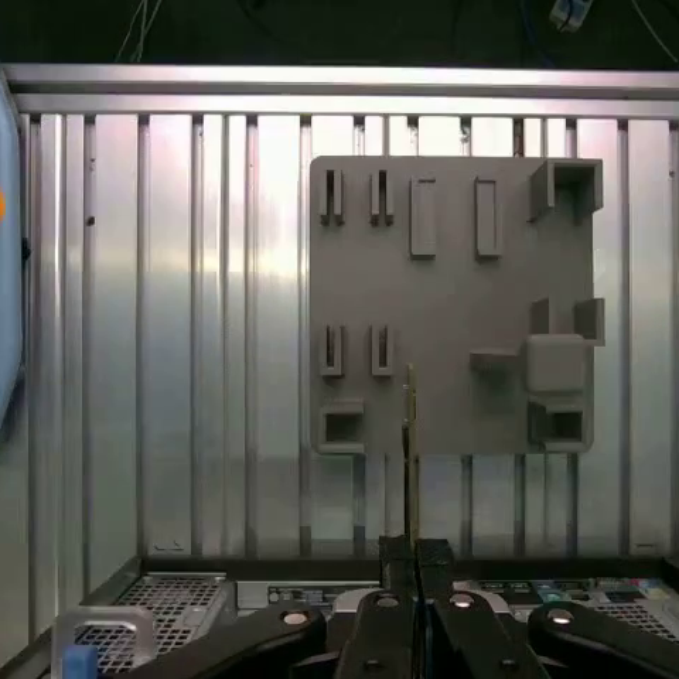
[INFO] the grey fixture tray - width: 7.9 inches.
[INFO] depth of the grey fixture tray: 16.1 inches.
